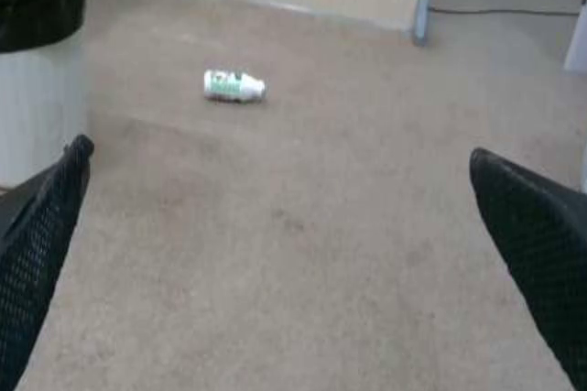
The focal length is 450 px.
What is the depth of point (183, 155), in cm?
83.4
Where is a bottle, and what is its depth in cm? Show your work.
Position in the image: (225, 85)
Edges: (204, 84), (266, 88)
Size in the image = sqrt((266 - 204)^2 + (88 - 84)^2) = 62 px
Physical size ≈ 13.7 cm
Distance from the camera = focal length * physical size / size in the image = 450 * 13.7 / 62 = 99.4 cm
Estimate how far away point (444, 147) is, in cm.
93.9
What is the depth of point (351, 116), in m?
1.015
